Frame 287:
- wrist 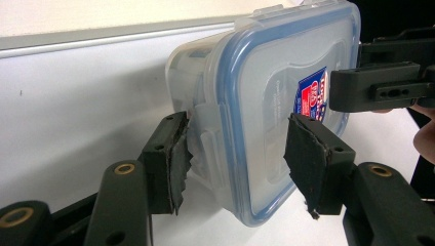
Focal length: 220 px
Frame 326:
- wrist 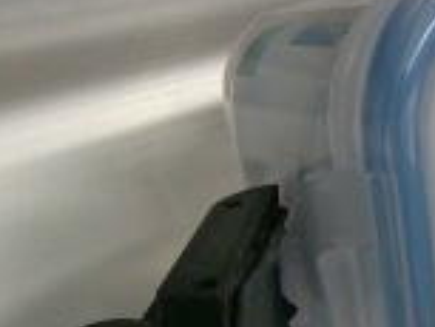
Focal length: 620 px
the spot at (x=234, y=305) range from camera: 7.5 cm
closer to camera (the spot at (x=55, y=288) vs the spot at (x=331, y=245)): the spot at (x=331, y=245)
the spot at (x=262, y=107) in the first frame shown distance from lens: 8.9 cm
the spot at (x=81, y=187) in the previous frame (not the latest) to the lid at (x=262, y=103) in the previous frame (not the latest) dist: 9.5 cm
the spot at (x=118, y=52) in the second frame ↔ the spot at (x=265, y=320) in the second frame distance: 12.5 cm
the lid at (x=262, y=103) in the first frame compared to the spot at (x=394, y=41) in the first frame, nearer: the lid at (x=262, y=103) in the first frame
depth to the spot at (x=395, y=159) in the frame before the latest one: 29.1 cm
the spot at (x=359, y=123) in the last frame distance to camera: 7.5 cm
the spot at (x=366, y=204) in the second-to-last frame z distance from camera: 5.6 cm
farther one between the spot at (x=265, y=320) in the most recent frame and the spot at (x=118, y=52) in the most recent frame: the spot at (x=118, y=52) in the most recent frame
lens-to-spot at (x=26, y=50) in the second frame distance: 18.5 cm
